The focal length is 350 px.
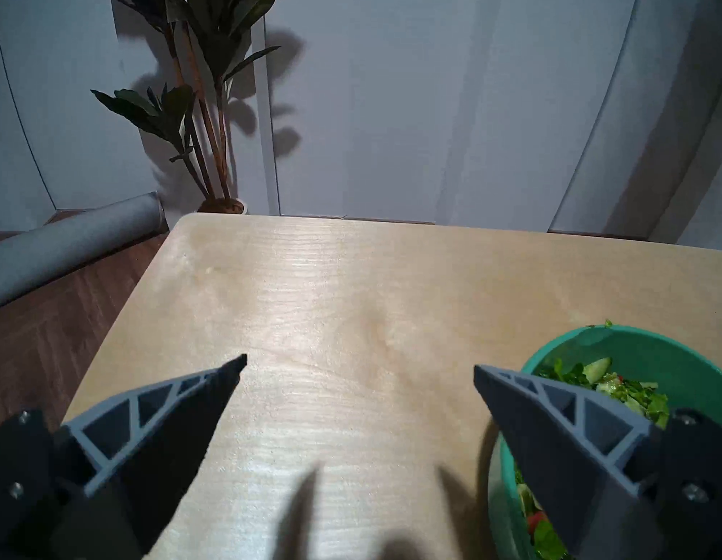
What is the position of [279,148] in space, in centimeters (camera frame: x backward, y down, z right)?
(-153.4, -59.1, -36.5)

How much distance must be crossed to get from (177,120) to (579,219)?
6.149 feet

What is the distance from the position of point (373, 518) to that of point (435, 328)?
177 mm

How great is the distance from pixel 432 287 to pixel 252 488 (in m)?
0.26

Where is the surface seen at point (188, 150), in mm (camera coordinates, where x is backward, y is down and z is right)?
(-1018, -393, -527)

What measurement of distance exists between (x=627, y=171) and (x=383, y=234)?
1.75 meters

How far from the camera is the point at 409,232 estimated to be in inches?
17.88

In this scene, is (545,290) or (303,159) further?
(303,159)

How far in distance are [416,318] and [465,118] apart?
123.9 cm

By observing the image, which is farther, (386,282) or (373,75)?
(373,75)

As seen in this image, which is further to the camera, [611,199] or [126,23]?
[611,199]

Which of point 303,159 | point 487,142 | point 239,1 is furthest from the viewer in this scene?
point 303,159

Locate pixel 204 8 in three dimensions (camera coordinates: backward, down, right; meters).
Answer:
(-0.914, -0.813, -0.473)

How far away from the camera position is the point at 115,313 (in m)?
1.26

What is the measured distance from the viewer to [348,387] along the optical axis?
0.29 meters

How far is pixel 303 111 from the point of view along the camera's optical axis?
1.42m

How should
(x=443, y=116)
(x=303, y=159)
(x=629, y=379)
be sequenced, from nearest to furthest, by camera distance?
1. (x=629, y=379)
2. (x=443, y=116)
3. (x=303, y=159)

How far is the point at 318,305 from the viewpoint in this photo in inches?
14.06

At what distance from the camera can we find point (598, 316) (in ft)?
1.20

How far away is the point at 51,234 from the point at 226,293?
58.86 inches

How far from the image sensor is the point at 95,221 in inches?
54.21

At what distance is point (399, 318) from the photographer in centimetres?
35.2

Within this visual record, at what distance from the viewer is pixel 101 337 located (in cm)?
117.7
